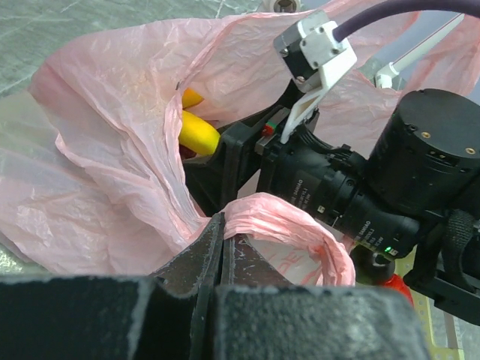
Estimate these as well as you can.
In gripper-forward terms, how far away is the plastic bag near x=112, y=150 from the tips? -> 0.085m
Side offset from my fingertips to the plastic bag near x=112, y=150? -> 0.089m left
